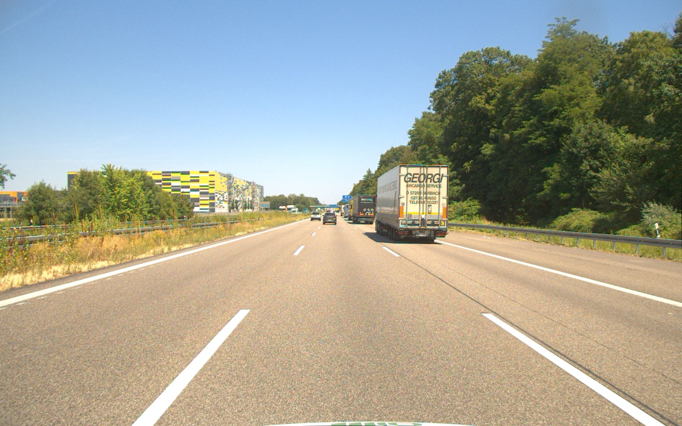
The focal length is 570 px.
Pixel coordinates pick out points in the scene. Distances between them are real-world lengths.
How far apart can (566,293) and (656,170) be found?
5560cm

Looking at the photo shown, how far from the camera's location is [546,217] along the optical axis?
70.2 metres

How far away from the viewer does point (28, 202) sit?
69358mm

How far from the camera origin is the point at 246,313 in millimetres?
8436

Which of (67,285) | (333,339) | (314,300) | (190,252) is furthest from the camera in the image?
(190,252)

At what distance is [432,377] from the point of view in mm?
5347

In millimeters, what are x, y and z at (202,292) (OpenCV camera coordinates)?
(-2648, 1457, 10558)

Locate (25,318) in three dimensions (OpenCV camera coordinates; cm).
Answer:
(-449, 145, 801)

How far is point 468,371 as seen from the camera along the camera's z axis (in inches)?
219

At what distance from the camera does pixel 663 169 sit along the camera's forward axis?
173 ft

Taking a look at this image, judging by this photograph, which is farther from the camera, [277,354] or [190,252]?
[190,252]

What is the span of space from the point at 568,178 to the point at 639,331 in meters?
58.8

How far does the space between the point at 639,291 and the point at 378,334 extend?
7.03 metres

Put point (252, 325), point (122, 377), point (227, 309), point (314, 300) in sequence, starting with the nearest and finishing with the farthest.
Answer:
point (122, 377), point (252, 325), point (227, 309), point (314, 300)

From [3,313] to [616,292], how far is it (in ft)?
35.2

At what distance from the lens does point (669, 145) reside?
51.4m

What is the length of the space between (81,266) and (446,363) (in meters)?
11.4

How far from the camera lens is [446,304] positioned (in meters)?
9.65

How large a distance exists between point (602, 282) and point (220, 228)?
26.2 meters

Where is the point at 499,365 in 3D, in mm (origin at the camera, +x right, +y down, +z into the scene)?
(1549, 1507, 5818)

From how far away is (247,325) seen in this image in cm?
753

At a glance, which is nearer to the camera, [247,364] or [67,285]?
[247,364]

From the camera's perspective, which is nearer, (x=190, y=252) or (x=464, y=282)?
(x=464, y=282)
